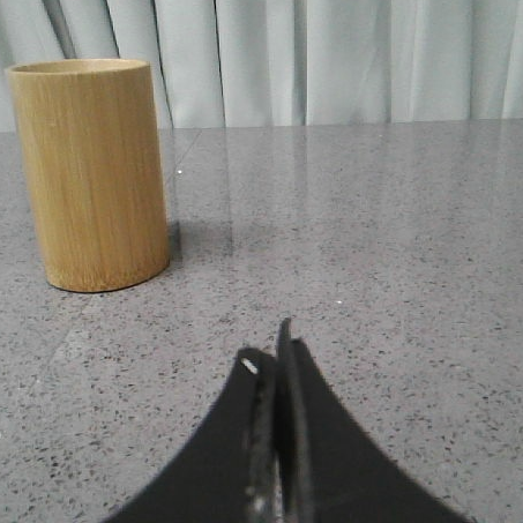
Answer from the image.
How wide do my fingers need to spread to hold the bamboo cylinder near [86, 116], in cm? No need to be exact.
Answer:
Approximately 8 cm.
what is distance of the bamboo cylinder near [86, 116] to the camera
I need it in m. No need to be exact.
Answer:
Approximately 0.31 m.
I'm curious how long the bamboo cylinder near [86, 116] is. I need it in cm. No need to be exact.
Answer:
Approximately 15 cm.
